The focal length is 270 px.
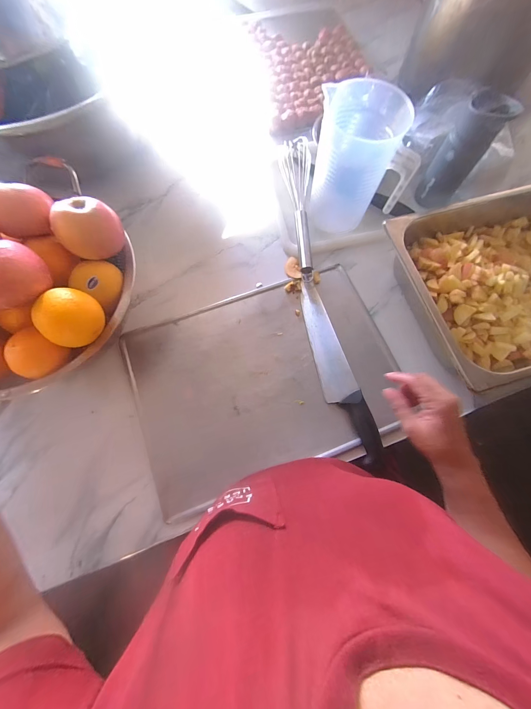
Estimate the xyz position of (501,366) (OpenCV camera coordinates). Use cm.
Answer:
(40.5, 2.1, 46.9)

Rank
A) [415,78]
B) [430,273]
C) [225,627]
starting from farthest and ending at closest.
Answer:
1. [415,78]
2. [430,273]
3. [225,627]

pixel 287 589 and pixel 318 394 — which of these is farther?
pixel 318 394

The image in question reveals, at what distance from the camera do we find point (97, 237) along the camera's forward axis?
1.292ft

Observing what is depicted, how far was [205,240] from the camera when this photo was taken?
0.576m

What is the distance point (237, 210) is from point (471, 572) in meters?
0.648

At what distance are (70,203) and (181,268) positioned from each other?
0.689 feet

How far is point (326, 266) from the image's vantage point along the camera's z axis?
0.568 meters

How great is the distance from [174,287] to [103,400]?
24.9cm

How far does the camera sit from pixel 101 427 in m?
0.462

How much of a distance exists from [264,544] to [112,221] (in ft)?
1.502

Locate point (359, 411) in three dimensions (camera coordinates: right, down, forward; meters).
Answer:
(0.154, 0.094, 0.449)

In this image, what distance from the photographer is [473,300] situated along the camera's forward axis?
18.17 inches

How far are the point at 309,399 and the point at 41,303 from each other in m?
0.408

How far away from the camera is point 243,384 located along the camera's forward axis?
48.6 centimetres

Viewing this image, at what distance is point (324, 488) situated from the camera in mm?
292

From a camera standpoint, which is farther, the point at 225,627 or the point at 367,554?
the point at 367,554

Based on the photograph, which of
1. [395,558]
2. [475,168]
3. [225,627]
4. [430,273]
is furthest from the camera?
[475,168]

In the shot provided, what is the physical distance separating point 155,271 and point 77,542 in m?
0.474

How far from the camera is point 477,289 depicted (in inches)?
17.88

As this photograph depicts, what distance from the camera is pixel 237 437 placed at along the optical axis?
18.22 inches

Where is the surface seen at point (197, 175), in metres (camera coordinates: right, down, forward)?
(-0.152, -0.400, 0.612)

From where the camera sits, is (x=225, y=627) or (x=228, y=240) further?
(x=228, y=240)
